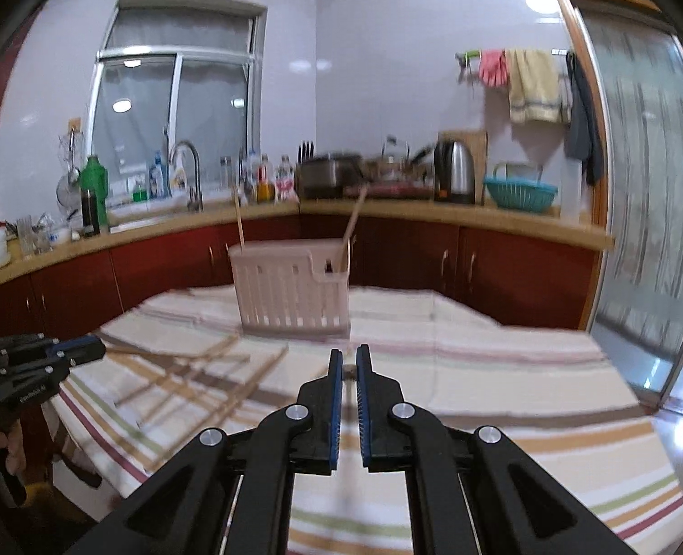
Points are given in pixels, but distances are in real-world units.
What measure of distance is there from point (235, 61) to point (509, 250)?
1980 millimetres

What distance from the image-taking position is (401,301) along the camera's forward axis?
0.61m

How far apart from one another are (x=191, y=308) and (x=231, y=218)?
1.605ft

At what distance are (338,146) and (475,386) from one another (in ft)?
5.64

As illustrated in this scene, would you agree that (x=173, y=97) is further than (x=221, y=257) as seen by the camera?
Yes

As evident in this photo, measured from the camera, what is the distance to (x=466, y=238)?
26.78 inches

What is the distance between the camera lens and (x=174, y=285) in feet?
2.80

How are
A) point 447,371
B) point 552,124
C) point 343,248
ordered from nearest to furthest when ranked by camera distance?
1. point 447,371
2. point 343,248
3. point 552,124

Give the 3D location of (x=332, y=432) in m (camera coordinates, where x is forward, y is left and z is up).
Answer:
(0.074, 0.003, -0.046)

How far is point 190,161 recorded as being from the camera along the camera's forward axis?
1323 millimetres

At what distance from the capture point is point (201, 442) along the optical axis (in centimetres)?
6.1

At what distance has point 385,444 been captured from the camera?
67mm

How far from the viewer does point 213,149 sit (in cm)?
150.7

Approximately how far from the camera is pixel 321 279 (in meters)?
0.41

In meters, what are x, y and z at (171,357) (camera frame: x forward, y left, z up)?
(0.379, 0.277, -0.126)

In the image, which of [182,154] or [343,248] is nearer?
[343,248]

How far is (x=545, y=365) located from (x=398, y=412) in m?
0.39

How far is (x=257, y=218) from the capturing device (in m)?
1.05

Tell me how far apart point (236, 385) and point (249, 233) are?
2.645 ft

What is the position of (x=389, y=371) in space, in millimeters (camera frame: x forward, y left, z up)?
(351, -64, -125)

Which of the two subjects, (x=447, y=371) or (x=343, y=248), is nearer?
(x=447, y=371)

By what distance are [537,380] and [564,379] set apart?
4.9 centimetres

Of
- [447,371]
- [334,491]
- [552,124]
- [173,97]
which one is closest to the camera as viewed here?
[334,491]
